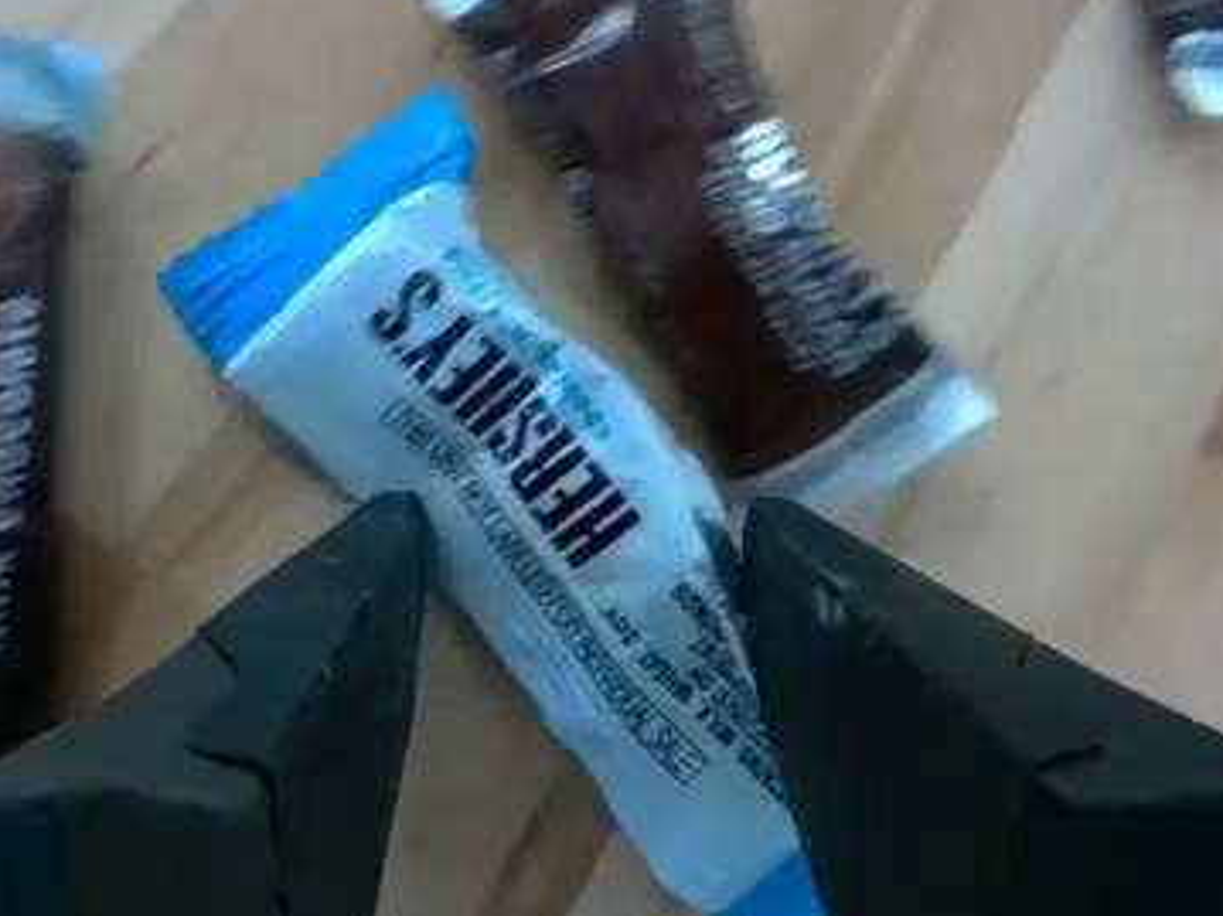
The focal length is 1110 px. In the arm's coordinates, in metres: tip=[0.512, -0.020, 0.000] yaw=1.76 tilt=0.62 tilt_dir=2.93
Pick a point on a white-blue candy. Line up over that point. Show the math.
White-blue candy: at (536, 509)
Spot straight below the gripper: (593, 555)
Error right in the picture ≈ -0.007 m
Error up in the picture ≈ 0.004 m
Picture right, in the arm's axes = (cos(yaw), sin(yaw)) = (cos(1.76), sin(1.76)) = (-0.188, 0.982)
Picture up, in the arm's axes = (-sin(yaw), cos(yaw)) = (-0.982, -0.188)
Move = error right × picture right + error up × picture up = -0.007 × (-0.188, 0.982) + 0.004 × (-0.982, -0.188) = (-0.003, -0.008) m
Target = tip + move = (0.512, -0.020) + (-0.003, -0.008) = (0.509, -0.028) m
Length of the move = √((-0.003)² + (-0.008)²) = 0.009 m
Already lined up (within 0.02 m)? 0.009 < 0.02, so yes
